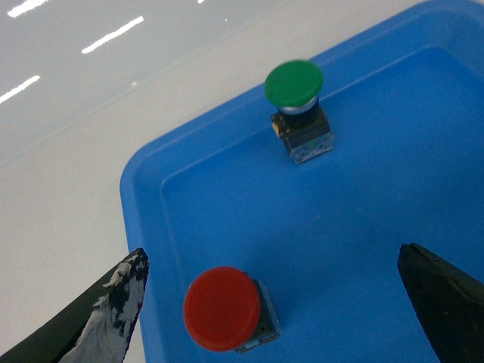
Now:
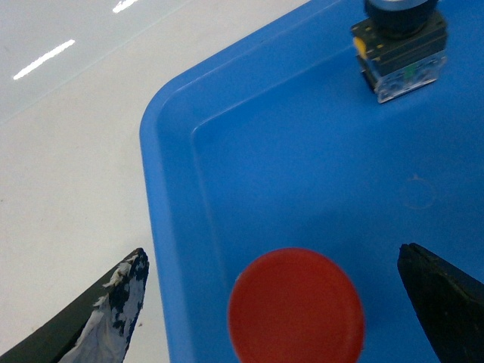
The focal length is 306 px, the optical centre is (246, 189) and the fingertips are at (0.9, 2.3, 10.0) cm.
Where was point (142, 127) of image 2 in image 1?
[122, 180]
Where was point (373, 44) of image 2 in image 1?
[283, 129]
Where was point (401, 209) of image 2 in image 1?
[309, 239]
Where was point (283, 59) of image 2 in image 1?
[227, 131]
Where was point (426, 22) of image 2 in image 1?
[314, 116]
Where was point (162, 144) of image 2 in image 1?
[138, 194]
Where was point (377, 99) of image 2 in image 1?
[294, 161]
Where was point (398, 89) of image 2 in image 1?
[307, 155]
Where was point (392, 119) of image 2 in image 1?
[304, 174]
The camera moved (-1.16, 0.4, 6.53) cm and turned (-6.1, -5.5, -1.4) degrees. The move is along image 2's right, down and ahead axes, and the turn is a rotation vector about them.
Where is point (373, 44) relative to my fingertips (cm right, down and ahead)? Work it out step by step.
In image 1: (283, 129)
Lens distortion: small
With the camera's turn undone = (283, 129) rotated by (6.1, 5.5, 1.4) degrees = (317, 94)
Disparity in x = 317 - 373 = -56 px
Pixels from centre = 317 - 246 = 71 px
Depth = (focal length * move right - pixels from centre * move ahead) / disparity = (306 * (-1.16) - 71 * 6.53) / (-56) = (-354.96 - 463.63) / (-56) = -818.59 / (-56) = 14.6 cm
Right of the camera = (x - centre x) * depth / focal length = (373 - 246) * 14.6 / 306 = 6.1 cm
Down from the camera = (y - centre y) * depth / focal length = (44 - 189) * 14.6 / 306 = -6.9 cm
From the fingertips = (right, down, depth) - fingertips = (6.1, -6.9, 14.6) - (0.9, 2.3, 10.0) = (5.2, -9.2, 4.6) cm
If I closed now, would that point be between the fingertips? no
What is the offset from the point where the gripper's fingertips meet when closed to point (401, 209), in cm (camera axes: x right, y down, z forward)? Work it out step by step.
In image 1: (309, 239)
Lens distortion: small
With the camera's turn undone = (309, 239) rotated by (6.1, 5.5, 1.4) degrees = (339, 209)
Disparity in x = 339 - 401 = -62 px
Pixels from centre = 339 - 246 = 93 px
Depth = (focal length * move right - pixels from centre * move ahead) / disparity = (306 * (-1.16) - 93 * 6.53) / (-62) = (-354.96 - 607.29) / (-62) = -962.25 / (-62) = 15.5 cm
Right of the camera = (x - centre x) * depth / focal length = (401 - 246) * 15.5 / 306 = 7.9 cm
Down from the camera = (y - centre y) * depth / focal length = (209 - 189) * 15.5 / 306 = 1.0 cm
From the fingertips = (right, down, depth) - fingertips = (7.9, 1.0, 15.5) - (0.9, 2.3, 10.0) = (7.0, -1.3, 5.5) cm
If I closed now, would that point be between the fingertips? no
